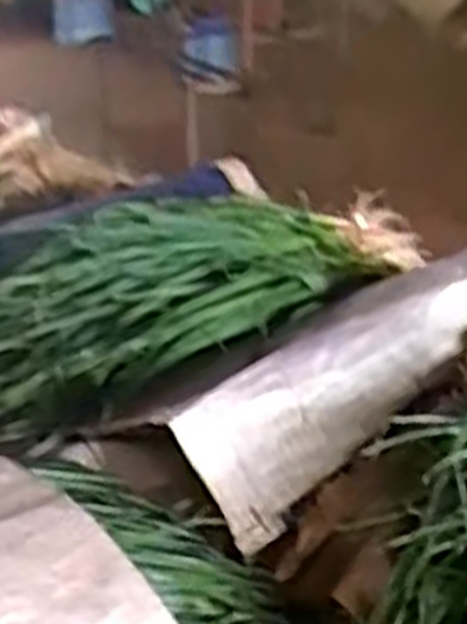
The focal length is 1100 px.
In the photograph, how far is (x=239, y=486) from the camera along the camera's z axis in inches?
41.65

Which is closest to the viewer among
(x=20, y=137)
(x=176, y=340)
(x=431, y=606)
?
(x=431, y=606)

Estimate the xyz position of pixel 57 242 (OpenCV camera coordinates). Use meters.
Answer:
(-0.196, -0.077, 1.236)

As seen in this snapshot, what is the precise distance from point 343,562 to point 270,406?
0.17 meters

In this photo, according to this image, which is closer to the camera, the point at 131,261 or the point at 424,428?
the point at 424,428

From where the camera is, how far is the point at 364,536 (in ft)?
3.27

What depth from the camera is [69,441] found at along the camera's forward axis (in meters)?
1.13

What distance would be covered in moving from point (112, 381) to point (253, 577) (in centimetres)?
26.8

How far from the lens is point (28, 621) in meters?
0.84

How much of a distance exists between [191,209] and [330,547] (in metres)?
0.48

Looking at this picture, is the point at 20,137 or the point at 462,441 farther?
the point at 20,137

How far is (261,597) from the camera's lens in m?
1.00

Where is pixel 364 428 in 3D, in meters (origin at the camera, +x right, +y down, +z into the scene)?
(0.125, 0.112, 1.058)

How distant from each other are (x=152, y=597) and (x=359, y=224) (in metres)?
0.75

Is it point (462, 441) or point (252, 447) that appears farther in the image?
point (252, 447)

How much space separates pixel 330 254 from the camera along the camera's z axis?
4.534ft

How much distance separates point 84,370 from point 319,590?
33.7cm

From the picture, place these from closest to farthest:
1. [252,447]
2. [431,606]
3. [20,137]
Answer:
[431,606] → [252,447] → [20,137]

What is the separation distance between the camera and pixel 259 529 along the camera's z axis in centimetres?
107.0

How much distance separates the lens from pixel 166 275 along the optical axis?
1.25 metres

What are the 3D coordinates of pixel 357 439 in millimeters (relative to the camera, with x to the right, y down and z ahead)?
(119, 123, 1057)

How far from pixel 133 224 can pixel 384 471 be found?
449 millimetres

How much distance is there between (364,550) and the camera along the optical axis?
3.170ft
